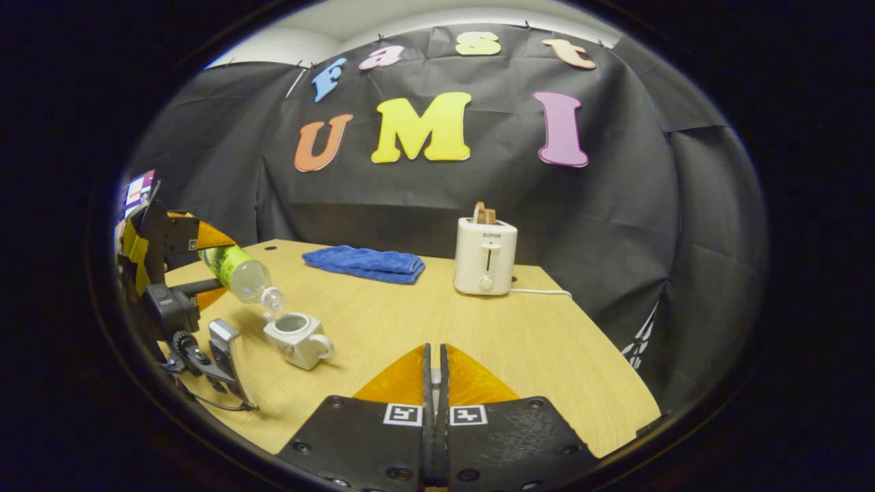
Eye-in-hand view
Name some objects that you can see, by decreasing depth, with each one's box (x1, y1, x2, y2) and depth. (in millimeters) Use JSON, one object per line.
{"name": "orange letter U", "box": [294, 114, 353, 172], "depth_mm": 752}
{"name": "yellow letter M", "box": [372, 92, 471, 163], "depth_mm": 591}
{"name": "blue towel", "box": [302, 245, 425, 284], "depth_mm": 545}
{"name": "white toaster", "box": [454, 217, 517, 295], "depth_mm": 432}
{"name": "white mug", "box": [263, 312, 334, 370], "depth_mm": 182}

